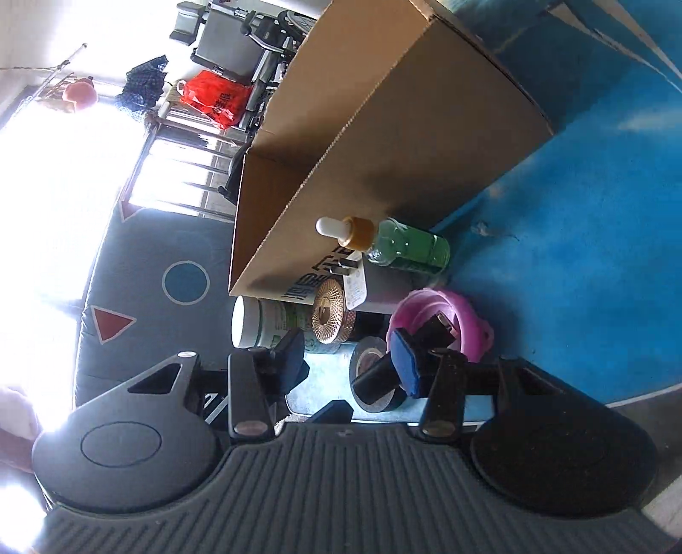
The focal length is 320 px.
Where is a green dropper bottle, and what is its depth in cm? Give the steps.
Location: (396, 245)
Edge pixels: (375, 263), (391, 218)
Apparent size = √((391 - 375)² + (263 - 218)²) = 48 px
Physical size ≈ 3.1 cm
Distance from the camera = focal length · physical size / apparent size = 320 · 3.1 / 48 = 20.7 cm
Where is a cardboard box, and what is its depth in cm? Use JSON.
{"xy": [389, 114], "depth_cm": 14.5}
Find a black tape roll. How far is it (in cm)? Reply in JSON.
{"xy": [370, 349], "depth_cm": 26.4}
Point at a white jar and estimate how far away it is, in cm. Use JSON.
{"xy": [259, 322], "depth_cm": 28.7}
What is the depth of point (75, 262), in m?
1.244
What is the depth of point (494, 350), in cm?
17.9
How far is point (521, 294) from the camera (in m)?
0.171
